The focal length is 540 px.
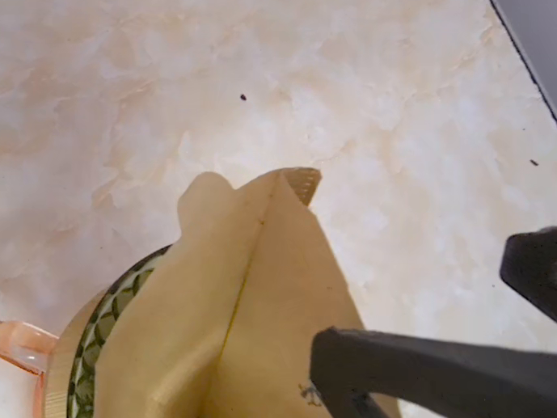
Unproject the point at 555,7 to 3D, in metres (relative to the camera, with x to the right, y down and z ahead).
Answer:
(0.228, -0.160, 0.570)

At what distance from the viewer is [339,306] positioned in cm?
13.5

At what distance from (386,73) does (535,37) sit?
21.0 centimetres

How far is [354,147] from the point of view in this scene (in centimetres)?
41.2

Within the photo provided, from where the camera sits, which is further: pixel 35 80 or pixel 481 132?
pixel 481 132

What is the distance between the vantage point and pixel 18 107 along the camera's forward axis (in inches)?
11.81

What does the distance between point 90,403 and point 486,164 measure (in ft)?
1.294

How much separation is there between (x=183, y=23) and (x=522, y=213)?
285mm

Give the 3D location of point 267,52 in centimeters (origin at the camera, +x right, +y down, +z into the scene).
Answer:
(-1.2, -10.2, 40.1)

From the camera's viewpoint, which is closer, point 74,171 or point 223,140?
point 74,171

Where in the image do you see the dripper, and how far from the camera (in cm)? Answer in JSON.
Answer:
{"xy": [78, 387], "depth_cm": 13.2}

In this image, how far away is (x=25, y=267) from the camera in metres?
0.274

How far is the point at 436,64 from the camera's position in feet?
1.556

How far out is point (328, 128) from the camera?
1.331 feet

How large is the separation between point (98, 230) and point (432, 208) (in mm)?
242

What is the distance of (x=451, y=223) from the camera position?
0.432 meters

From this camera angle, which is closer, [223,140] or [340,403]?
[340,403]

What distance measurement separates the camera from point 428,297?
0.402 meters
